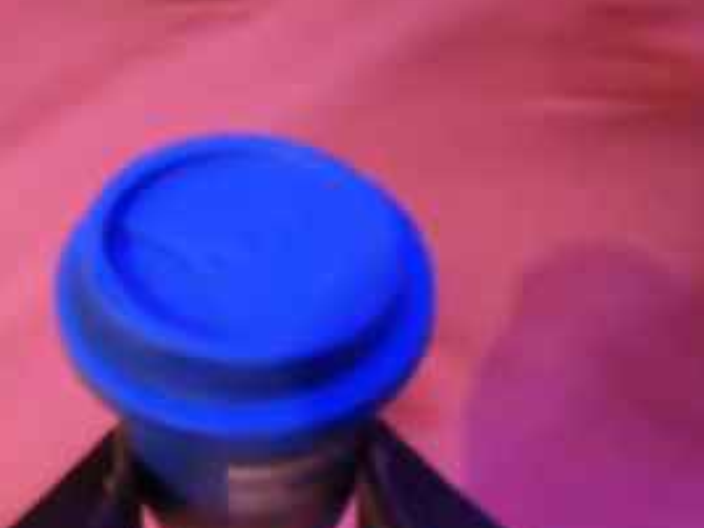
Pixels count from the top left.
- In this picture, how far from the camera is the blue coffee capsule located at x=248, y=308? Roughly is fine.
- about 4 inches
